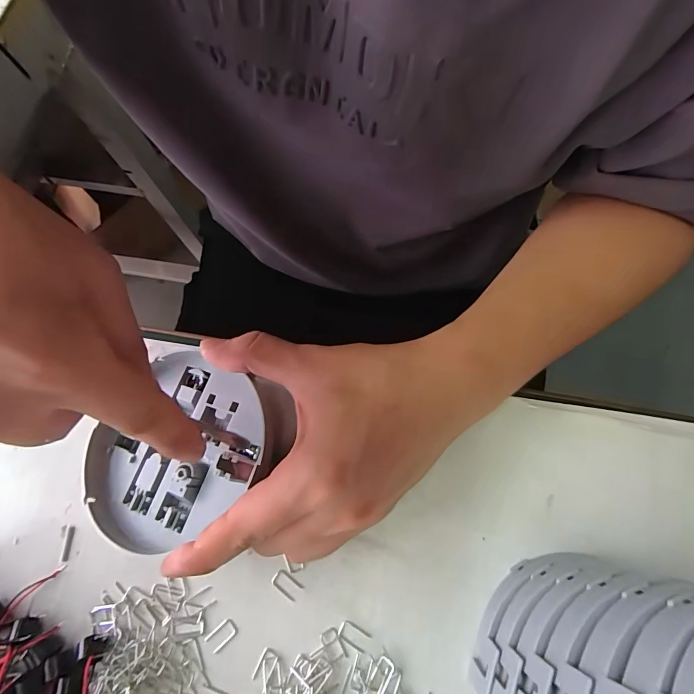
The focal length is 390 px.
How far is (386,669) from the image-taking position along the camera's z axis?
0.636 feet

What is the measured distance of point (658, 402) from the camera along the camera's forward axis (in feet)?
3.282

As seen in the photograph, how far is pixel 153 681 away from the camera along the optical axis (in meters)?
0.196

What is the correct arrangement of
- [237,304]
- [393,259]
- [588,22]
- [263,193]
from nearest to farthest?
[588,22]
[263,193]
[393,259]
[237,304]

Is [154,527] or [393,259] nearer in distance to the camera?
[154,527]

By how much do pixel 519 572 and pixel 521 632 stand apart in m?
0.034

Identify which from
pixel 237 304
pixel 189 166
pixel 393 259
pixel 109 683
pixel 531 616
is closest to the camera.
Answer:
pixel 531 616

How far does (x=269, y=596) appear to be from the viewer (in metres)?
0.207

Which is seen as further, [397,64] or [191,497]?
[191,497]

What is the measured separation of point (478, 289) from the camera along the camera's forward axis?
15.19 inches

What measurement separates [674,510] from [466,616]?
12.6 cm

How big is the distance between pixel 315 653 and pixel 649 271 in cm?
29.5

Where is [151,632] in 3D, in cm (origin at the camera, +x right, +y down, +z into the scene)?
(-10.3, 15.0, 20.3)

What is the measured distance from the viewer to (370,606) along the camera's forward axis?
0.667ft

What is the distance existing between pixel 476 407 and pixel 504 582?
96 mm

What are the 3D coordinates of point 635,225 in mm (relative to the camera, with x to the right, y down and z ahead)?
(181, -76, 242)

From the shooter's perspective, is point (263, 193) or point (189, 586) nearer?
point (189, 586)

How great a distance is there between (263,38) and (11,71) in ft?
1.144

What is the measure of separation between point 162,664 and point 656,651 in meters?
0.218

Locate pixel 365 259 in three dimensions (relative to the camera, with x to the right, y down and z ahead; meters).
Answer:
(0.017, -0.079, 0.348)

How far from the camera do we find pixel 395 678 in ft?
0.631

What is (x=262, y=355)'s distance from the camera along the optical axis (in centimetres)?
19.4

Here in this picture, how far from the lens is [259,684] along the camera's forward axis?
0.639 ft
